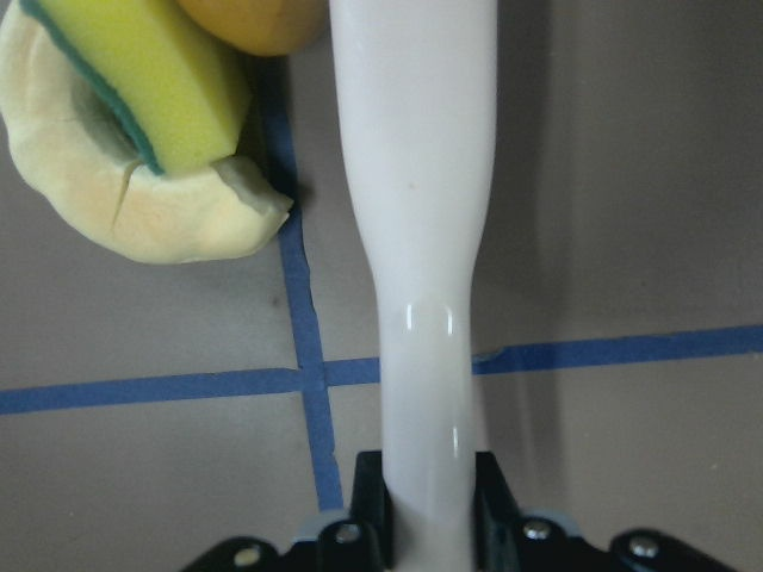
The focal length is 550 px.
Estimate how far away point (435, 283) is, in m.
0.14
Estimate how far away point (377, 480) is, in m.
0.14
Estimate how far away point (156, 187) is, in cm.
16.7
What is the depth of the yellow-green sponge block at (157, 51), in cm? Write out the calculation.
True size ≈ 3.3 cm
Edges: (101, 97), (194, 23)
Size in the image = √((194 - 101)² + (97 - 23)²) = 119 px
Depth = focal length · true size / size in the image = 550 · 3.3 / 119 = 15.3 cm
